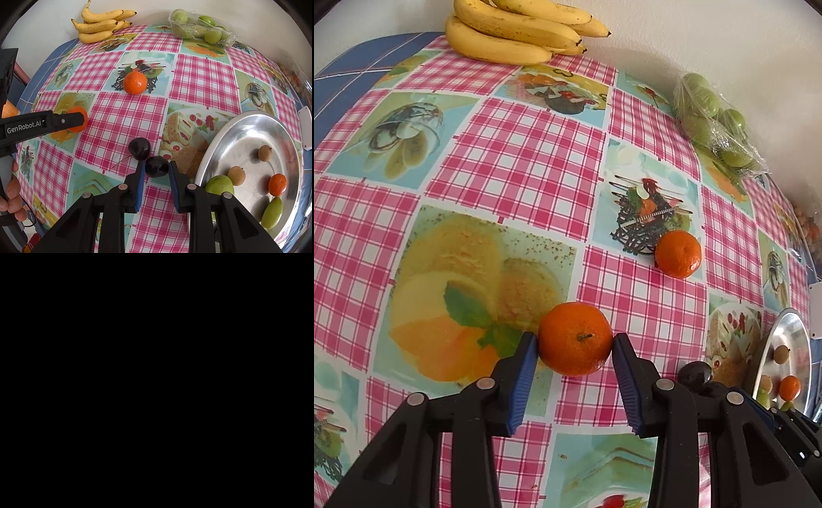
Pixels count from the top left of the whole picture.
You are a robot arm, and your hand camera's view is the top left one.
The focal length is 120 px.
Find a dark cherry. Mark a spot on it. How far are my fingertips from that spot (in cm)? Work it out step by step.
Where the fingertips would meet: pixel (156, 166), depth ≈ 12.9 cm
Dark cherry: pixel (157, 166), depth ≈ 12.3 cm
Ahead = object depth - fingertip depth = 12.3 - 12.9 = -0.6 cm
Right of the fingertips ≈ 0.1 cm
Down from the fingertips ≈ -0.2 cm
Total distance = √(ahead² + right² + down²) = √((-0.6)² + 0.1² + (-0.2)²) = 0.6 cm
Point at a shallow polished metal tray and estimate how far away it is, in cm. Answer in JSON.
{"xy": [243, 124], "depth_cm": 12.8}
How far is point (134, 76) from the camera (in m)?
0.154
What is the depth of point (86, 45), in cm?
27.9
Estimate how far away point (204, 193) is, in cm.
6.9
